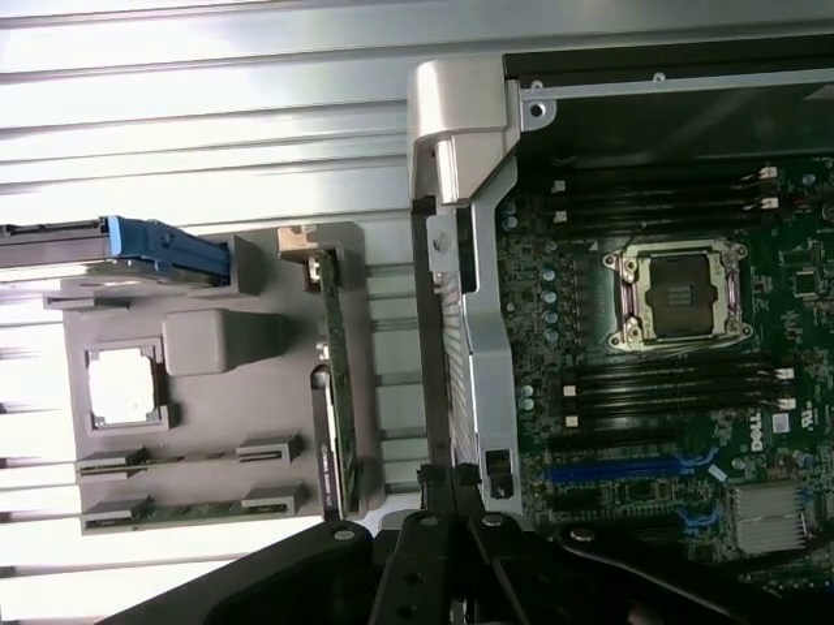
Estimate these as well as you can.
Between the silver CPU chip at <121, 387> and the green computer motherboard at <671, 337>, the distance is 38 cm.
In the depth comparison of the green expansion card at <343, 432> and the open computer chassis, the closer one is the green expansion card.
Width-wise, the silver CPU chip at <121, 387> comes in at 4 cm.
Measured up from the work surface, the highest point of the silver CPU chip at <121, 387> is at 2 cm.
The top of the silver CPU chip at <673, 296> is 2 cm above the work surface.
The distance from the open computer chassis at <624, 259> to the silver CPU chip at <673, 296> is 4 cm.
